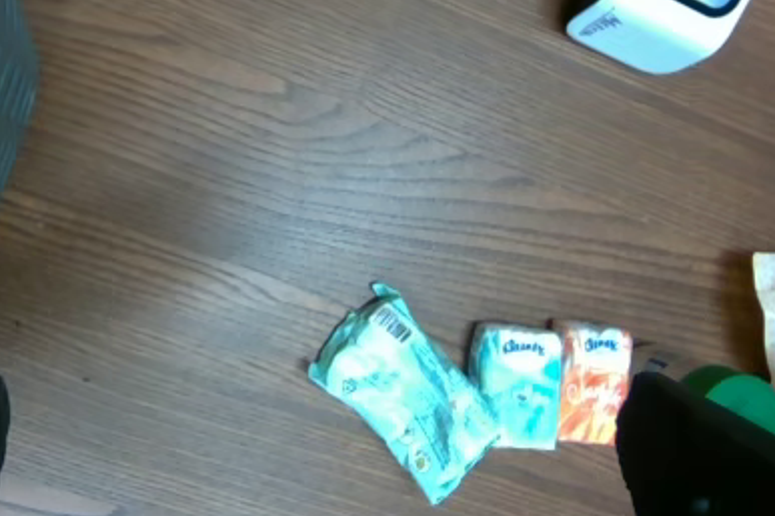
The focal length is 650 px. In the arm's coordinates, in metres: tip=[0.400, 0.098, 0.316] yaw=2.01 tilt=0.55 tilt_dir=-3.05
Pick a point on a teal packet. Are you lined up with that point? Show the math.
Teal packet: at (381, 367)
Where the gripper would land: (198, 252)
Offset right in the picture ~ 0.113 m
Offset up in the picture ~ -0.070 m
Picture right, in the arm's axes = (cos(yaw), sin(yaw)) = (cos(2.01), sin(2.01)) = (-0.425, 0.905)
Picture up, in the arm's axes = (-sin(yaw), cos(yaw)) = (-0.905, -0.425)
Move = offset right * picture right + offset up * picture up = 0.113 * (-0.425, 0.905) + (-0.070) * (-0.905, -0.425) = (0.015, 0.132) m
Goal = tip + move = (0.400, 0.098) + (0.015, 0.132) = (0.415, 0.230) m
Distance to move = sqrt(0.015**2 + 0.132**2) = 0.133 m
Lined up (within 0.02 m)? 0.133 >= 0.02, so no
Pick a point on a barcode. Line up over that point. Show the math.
Barcode: at (387, 317)
Where the gripper would land: (198, 252)
Offset right in the picture ~ 0.116 m
Offset up in the picture ~ -0.039 m
Picture right, in the arm's axes = (cos(yaw), sin(yaw)) = (cos(2.01), sin(2.01)) = (-0.425, 0.905)
Picture up, in the arm's axes = (-sin(yaw), cos(yaw)) = (-0.905, -0.425)
Move = offset right * picture right + offset up * picture up = 0.116 * (-0.425, 0.905) + (-0.039) * (-0.905, -0.425) = (-0.014, 0.122) m
Goal = tip + move = (0.400, 0.098) + (-0.014, 0.122) = (0.386, 0.220) m
Distance to move = sqrt((-0.014)**2 + 0.122**2) = 0.123 m
Lined up already (within 0.02 m)? 0.123 >= 0.02, so no
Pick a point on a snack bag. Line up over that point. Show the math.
Snack bag: at (595, 347)
Where the gripper would land: (198, 252)
Offset right in the picture ~ 0.259 m
Offset up in the picture ~ -0.061 m
Picture right, in the arm's axes = (cos(yaw), sin(yaw)) = (cos(2.01), sin(2.01)) = (-0.425, 0.905)
Picture up, in the arm's axes = (-sin(yaw), cos(yaw)) = (-0.905, -0.425)
Move = offset right * picture right + offset up * picture up = 0.259 * (-0.425, 0.905) + (-0.061) * (-0.905, -0.425) = (-0.055, 0.260) m
Goal = tip + move = (0.400, 0.098) + (-0.055, 0.260) = (0.345, 0.358) m
Distance to move = sqrt((-0.055)**2 + 0.260**2) = 0.266 m
Lined up already (within 0.02 m)? 0.266 >= 0.02, so no
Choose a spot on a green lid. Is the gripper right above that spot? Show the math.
Green lid: at (733, 389)
Where the gripper would land: (198, 252)
Offset right in the picture ~ 0.312 m
Offset up in the picture ~ -0.076 m
Picture right, in the arm's axes = (cos(yaw), sin(yaw)) = (cos(2.01), sin(2.01)) = (-0.425, 0.905)
Picture up, in the arm's axes = (-sin(yaw), cos(yaw)) = (-0.905, -0.425)
Move = offset right * picture right + offset up * picture up = 0.312 * (-0.425, 0.905) + (-0.076) * (-0.905, -0.425) = (-0.064, 0.315) m
Goal = tip + move = (0.400, 0.098) + (-0.064, 0.315) = (0.336, 0.413) m
Distance to move = sqrt((-0.064)**2 + 0.315**2) = 0.321 m
Lined up (within 0.02 m)? 0.321 >= 0.02, so no
